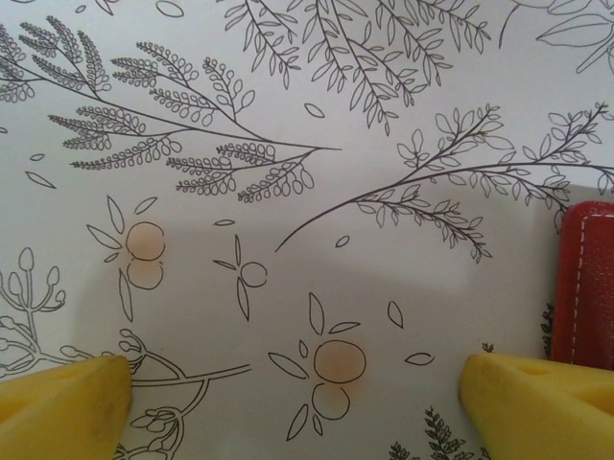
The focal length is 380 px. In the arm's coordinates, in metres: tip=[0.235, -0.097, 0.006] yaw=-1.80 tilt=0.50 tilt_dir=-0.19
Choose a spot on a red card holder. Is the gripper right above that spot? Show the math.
Red card holder: at (582, 333)
Going straight down, the gripper lands at: (317, 367)
Gap right in the image ≈ 0.059 m
Gap up in the image ≈ 0.010 m
Image right, in the arm's axes = (cos(yaw), sin(yaw)) = (cos(-1.80), sin(-1.80)) = (-0.227, -0.974)
Image up, in the arm's axes = (-sin(yaw), cos(yaw)) = (0.974, -0.227)
Move = gap right · image right + gap up · image up = 0.059 · (-0.227, -0.974) + 0.010 · (0.974, -0.227) = (-0.004, -0.060) m
Goal = tip + move = (0.235, -0.097) + (-0.004, -0.060) = (0.231, -0.157) m
Distance to move = √((-0.004)² + (-0.060)²) = 0.060 m
Lined up (within 0.02 m)? 0.060 ≥ 0.02, so no
